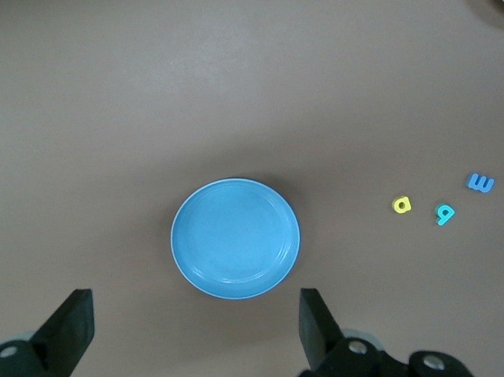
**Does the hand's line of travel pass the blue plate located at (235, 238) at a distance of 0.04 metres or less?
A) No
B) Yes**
A

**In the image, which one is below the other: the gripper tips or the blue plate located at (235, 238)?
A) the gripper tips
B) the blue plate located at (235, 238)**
A

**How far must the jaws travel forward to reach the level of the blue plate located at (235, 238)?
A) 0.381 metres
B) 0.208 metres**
A

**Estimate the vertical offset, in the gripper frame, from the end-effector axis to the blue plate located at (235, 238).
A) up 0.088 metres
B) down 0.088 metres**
B

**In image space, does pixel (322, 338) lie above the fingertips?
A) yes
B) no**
B

